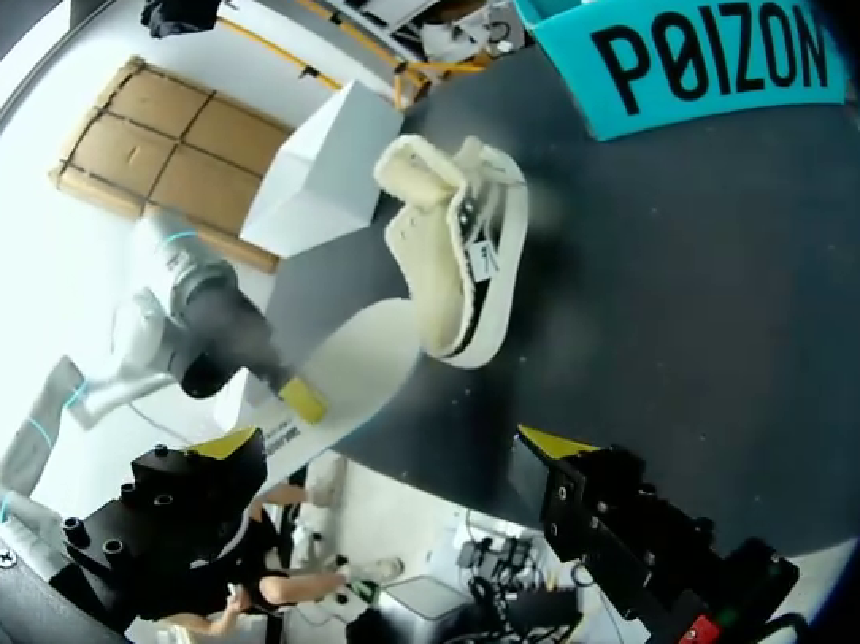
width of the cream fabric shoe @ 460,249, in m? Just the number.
0.132

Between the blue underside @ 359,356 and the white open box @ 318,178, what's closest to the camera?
blue underside

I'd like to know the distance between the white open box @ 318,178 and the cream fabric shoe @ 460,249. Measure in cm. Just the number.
33.7

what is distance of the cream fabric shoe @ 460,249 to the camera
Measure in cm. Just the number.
27.2

